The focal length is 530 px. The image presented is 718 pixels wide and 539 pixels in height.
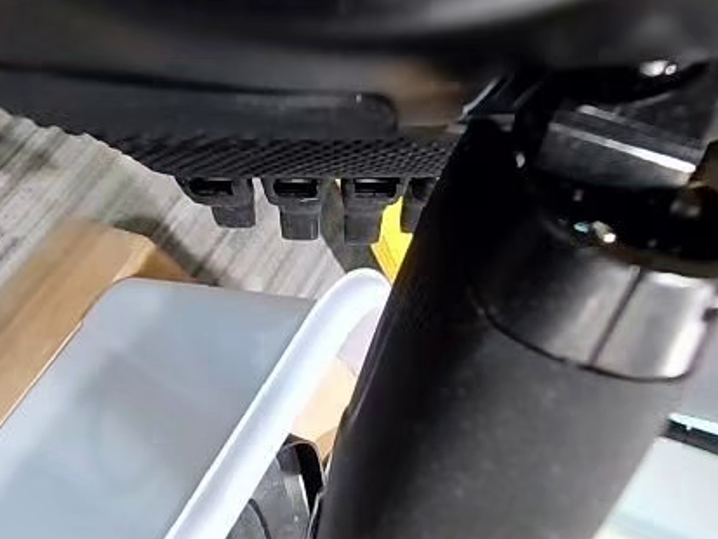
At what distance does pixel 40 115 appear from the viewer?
63 mm

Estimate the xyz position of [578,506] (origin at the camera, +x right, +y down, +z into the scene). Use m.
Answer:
(0.027, 0.030, 0.066)

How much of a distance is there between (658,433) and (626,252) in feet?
0.087

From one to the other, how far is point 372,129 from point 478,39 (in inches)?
0.68

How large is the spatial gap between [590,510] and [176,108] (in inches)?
2.78

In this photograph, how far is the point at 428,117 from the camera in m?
0.061

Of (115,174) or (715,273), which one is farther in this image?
(115,174)

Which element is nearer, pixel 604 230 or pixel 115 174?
pixel 604 230

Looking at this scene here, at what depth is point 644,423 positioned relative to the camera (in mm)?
62

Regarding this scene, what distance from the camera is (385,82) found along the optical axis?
5.5cm

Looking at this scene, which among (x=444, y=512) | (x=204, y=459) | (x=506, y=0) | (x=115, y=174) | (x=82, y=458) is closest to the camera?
(x=506, y=0)

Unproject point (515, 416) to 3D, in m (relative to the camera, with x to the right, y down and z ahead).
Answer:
(0.018, 0.017, 0.061)

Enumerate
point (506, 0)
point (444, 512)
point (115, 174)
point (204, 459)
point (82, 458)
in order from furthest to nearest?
point (115, 174) → point (82, 458) → point (204, 459) → point (444, 512) → point (506, 0)

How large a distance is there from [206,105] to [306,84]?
1.3 cm

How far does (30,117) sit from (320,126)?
0.035 meters

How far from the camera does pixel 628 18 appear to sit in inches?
1.85

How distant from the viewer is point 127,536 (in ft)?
1.078

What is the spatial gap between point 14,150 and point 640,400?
66.5 cm

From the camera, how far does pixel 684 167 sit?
0.187ft

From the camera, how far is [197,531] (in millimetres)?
290

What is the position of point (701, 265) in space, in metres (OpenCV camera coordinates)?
(0.034, 0.000, 0.054)

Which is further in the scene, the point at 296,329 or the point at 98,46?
the point at 296,329

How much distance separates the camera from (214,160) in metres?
0.104
